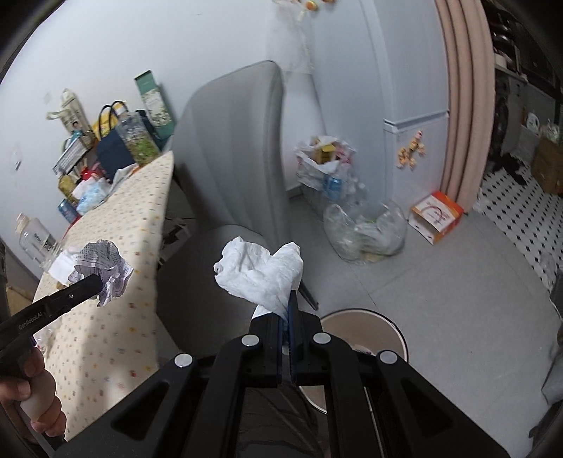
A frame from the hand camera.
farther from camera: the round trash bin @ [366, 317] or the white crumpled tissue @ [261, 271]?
The round trash bin is the more distant one.
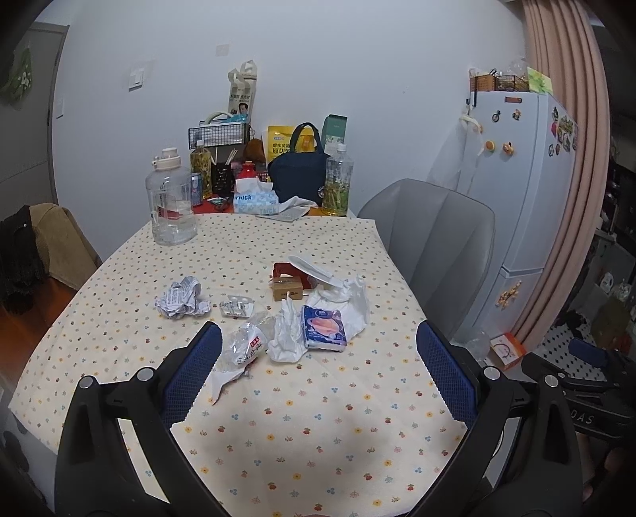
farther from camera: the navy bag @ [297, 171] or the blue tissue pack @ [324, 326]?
The navy bag is the more distant one.
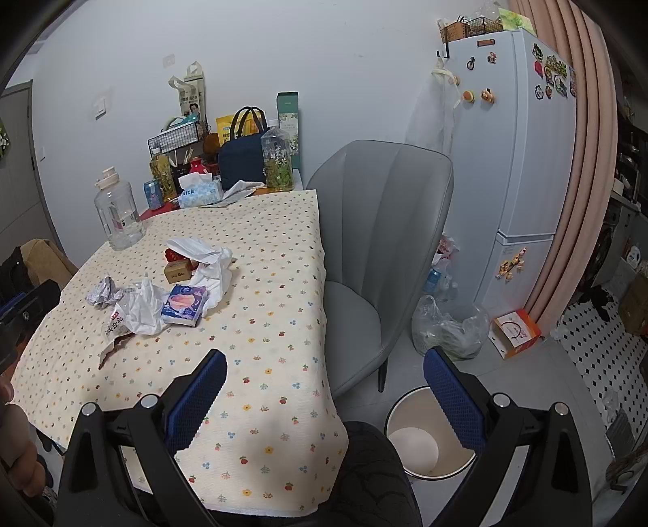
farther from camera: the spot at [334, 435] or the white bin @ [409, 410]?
The white bin @ [409, 410] is the more distant one.
